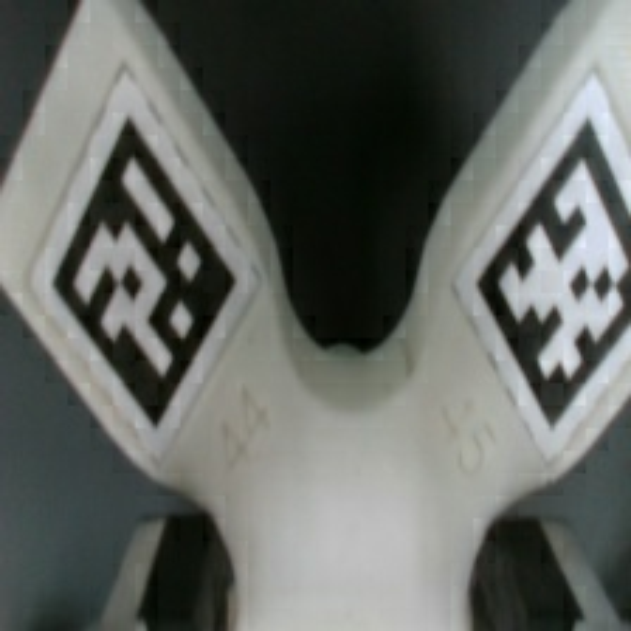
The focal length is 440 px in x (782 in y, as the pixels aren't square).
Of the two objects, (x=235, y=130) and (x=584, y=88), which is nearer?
(x=584, y=88)

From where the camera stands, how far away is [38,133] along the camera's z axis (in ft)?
0.200

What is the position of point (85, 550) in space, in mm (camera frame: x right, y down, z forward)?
(-66, 38, 126)

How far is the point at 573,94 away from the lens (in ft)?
0.204

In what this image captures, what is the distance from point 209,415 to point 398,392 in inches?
1.24

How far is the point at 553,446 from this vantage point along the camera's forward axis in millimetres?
73

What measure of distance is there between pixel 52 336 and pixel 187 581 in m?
0.030

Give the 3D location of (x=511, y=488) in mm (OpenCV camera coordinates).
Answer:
(32, 17, 75)

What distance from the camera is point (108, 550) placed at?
12.5cm

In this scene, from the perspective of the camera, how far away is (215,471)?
2.96 inches

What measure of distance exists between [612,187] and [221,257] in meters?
0.058

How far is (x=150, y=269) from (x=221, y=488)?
0.077 ft

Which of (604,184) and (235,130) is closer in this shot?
(604,184)

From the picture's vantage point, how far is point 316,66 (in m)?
0.098

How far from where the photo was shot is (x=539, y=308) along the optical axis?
0.225 feet

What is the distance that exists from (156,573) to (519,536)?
0.194 feet

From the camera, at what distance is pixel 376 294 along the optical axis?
10.8 cm

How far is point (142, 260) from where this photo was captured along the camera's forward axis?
2.75 inches

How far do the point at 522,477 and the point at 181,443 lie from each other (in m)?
0.057

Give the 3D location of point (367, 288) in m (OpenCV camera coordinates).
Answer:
(0.011, -0.003, 0.108)
